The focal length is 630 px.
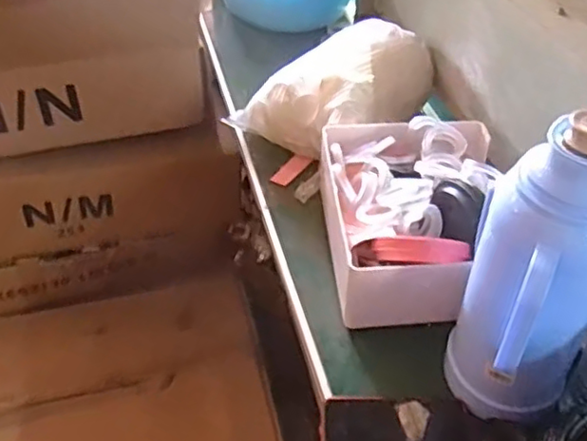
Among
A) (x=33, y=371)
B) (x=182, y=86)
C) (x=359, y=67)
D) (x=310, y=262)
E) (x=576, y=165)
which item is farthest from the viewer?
(x=33, y=371)

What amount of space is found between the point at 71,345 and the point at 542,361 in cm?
104.0

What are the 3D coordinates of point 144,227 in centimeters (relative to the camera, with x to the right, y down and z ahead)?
(-31.9, 1.2, 138.4)

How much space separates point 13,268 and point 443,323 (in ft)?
2.982

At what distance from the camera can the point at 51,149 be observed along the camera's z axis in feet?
3.889

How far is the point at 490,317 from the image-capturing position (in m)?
0.656

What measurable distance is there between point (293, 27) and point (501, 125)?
2.188ft

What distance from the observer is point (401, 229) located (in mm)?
806

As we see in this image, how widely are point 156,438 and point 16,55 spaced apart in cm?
74.4

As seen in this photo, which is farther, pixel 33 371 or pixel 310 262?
pixel 33 371

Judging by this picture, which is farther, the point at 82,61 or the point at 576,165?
the point at 82,61

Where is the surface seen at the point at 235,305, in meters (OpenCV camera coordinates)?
(-0.127, 0.184, 1.430)

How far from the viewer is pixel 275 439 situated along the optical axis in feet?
4.069

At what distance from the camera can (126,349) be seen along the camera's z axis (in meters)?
1.402

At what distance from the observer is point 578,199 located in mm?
538

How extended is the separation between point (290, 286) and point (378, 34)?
494 mm

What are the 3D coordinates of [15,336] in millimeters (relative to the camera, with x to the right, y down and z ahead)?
(-572, 235, 1366)

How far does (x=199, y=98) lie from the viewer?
1.223 metres

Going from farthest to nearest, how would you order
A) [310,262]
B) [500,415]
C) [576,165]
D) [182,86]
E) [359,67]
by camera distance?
1. [182,86]
2. [359,67]
3. [310,262]
4. [500,415]
5. [576,165]

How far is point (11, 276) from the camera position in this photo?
1335mm

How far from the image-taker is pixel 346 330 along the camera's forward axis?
0.828 metres

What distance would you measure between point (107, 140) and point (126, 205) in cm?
17.4

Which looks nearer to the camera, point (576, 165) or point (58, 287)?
point (576, 165)
